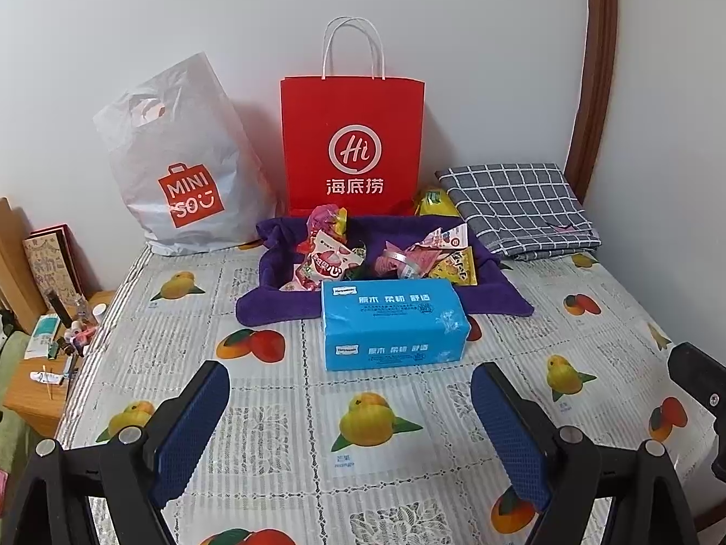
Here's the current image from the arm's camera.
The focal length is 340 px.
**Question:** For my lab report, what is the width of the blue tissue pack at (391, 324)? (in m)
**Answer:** Around 0.099 metres, I'd say.

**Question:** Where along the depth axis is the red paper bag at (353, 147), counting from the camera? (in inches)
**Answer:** 19.9 inches from the camera.

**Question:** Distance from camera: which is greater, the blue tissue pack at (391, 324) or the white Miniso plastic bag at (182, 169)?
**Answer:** I think the white Miniso plastic bag.

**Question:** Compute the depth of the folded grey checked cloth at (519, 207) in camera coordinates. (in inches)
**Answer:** About 24.0 inches from the camera.

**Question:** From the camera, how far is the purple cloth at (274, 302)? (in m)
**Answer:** About 0.399 metres from the camera.

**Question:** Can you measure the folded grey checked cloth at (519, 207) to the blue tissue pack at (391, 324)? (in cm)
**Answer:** Close to 45.4 centimetres.

